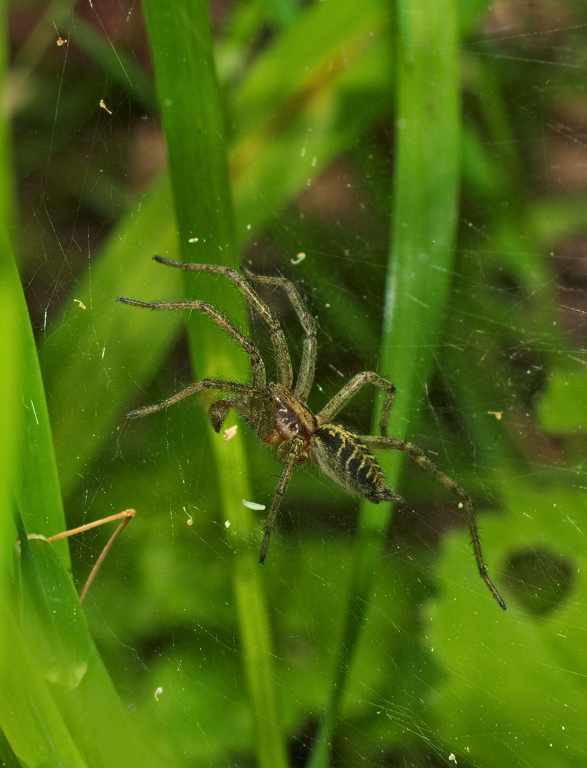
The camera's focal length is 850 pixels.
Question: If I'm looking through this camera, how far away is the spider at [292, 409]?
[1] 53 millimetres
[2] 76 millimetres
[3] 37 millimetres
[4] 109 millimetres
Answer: 1

